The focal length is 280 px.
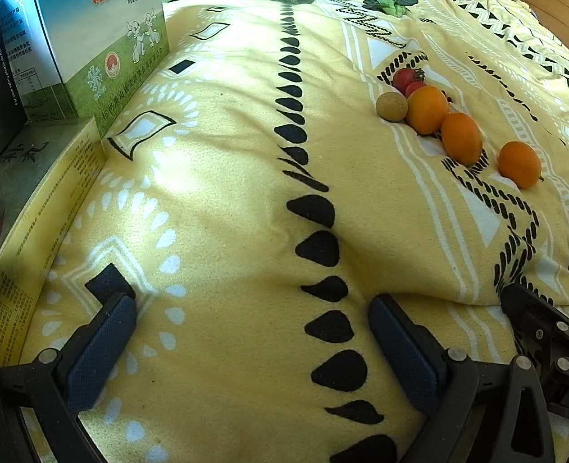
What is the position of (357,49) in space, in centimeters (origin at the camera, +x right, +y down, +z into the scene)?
(8.2, -18.9, 24.0)

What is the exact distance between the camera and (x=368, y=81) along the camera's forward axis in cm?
21.3

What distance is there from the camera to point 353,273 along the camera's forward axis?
10.5 centimetres

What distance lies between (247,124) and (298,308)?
0.095 m

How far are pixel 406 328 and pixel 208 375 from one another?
66 millimetres

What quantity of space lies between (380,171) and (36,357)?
0.165 m

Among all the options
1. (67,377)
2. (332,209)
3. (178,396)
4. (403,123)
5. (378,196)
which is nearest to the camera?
(67,377)

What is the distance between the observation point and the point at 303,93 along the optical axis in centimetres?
17.8

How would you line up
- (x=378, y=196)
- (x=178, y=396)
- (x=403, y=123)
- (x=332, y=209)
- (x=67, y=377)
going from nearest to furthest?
1. (x=67, y=377)
2. (x=178, y=396)
3. (x=332, y=209)
4. (x=378, y=196)
5. (x=403, y=123)

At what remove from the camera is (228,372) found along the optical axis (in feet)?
0.262

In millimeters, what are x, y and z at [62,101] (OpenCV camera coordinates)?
(-123, -73, 106)

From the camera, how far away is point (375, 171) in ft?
0.446

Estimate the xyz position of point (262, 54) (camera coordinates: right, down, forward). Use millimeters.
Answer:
(-16, -154, 207)

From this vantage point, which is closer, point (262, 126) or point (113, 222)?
point (113, 222)

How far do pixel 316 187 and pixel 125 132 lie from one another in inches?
4.57

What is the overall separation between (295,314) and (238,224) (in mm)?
41

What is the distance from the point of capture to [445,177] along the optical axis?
135mm

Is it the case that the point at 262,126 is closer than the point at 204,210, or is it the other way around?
the point at 204,210

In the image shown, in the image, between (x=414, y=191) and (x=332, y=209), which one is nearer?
(x=332, y=209)

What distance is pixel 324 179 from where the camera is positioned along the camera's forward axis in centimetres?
13.1

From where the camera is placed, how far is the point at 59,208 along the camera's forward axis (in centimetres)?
9.5

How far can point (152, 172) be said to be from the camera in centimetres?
12.0

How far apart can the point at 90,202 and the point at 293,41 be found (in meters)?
0.229
